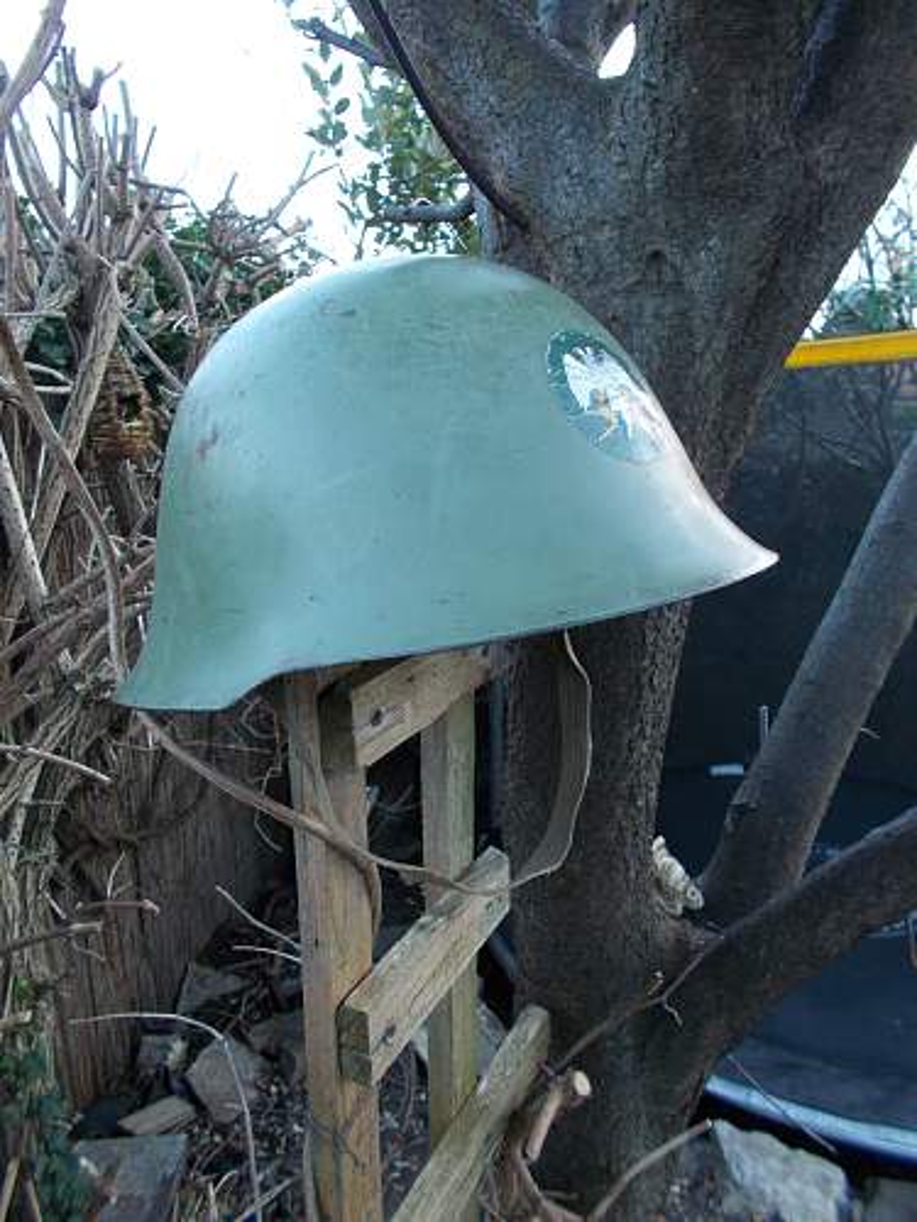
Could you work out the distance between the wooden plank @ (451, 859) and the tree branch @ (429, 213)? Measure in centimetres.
45.9 centimetres

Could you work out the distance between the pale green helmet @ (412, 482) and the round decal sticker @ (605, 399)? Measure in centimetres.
10.3 centimetres

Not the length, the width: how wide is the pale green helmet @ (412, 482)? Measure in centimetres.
20.9 centimetres

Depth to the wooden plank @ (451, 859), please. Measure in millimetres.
833 millimetres

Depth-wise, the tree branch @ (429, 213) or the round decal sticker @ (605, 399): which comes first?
the round decal sticker

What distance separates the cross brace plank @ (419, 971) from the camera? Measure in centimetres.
73.5 centimetres

